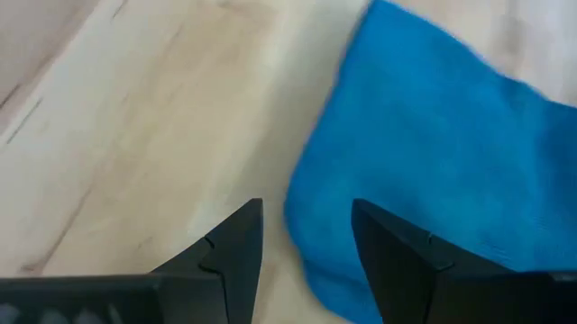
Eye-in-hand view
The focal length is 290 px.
(1) Which sits in front relative to the camera, point 257,221 or point 342,218?
Solution: point 257,221
(2) Tell me how far it is between point 379,269 and point 257,221. Measure in cm.
Solution: 3.8 cm
(3) 20 cm: is point 187,227 farther than that from the camera?
Solution: no
